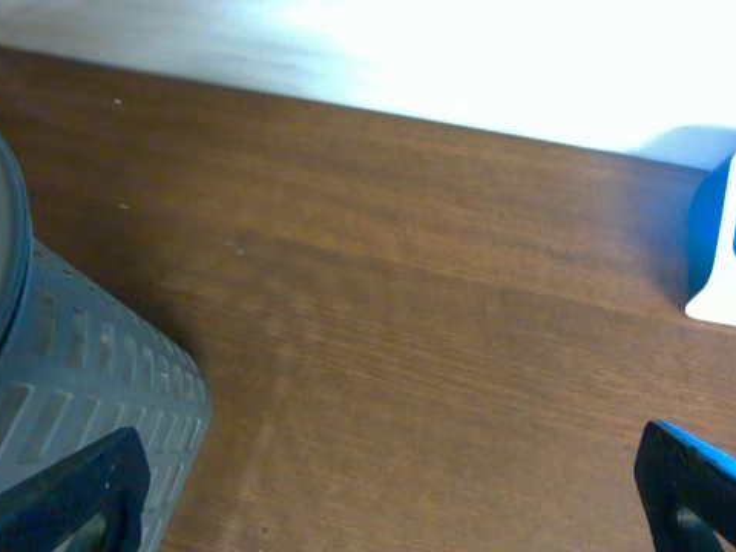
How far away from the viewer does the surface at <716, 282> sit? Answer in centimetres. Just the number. 34.3
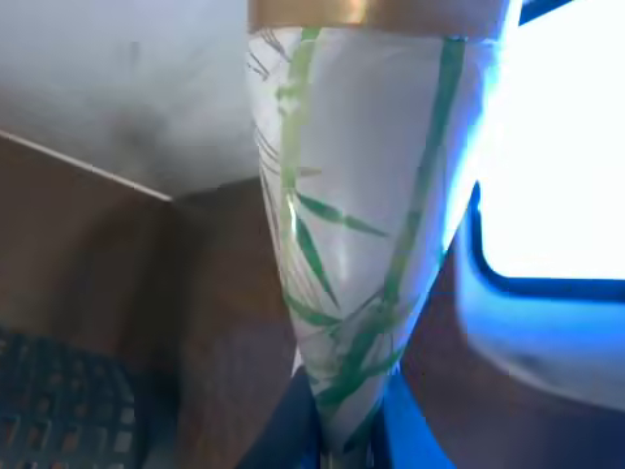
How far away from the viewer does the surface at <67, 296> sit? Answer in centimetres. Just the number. 68.7
